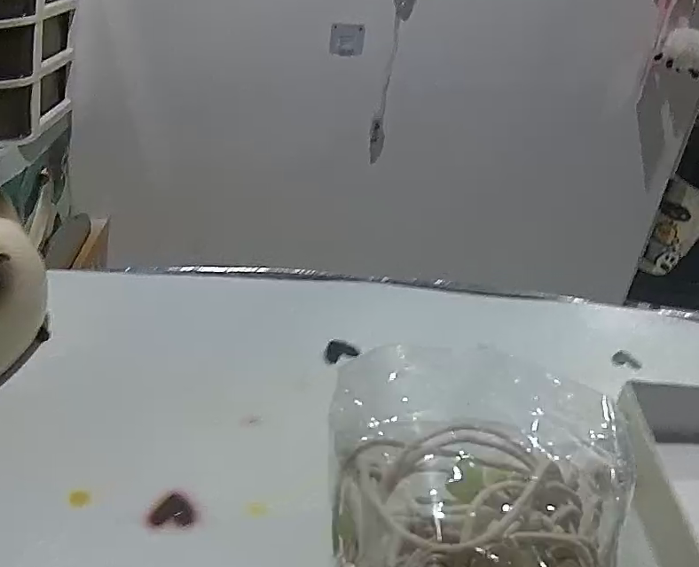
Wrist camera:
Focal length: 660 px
depth of the point at (x=673, y=413)
Measure in meters. Reply in plain English. Answer: 0.455 m.
Need depth of the point at (x=41, y=141) from the camera. Measure in meters. Reply in plain English. Answer: Somewhere near 0.972 m.
Can you measure the point at (x=430, y=173) to the point at (x=642, y=369)? Measure in meters. Reply in plain English. Answer: 0.729 m
Find the distance between the point at (x=642, y=369) and the camera. Measure in meters. Reply in plain English. Answer: The depth is 0.550 m.
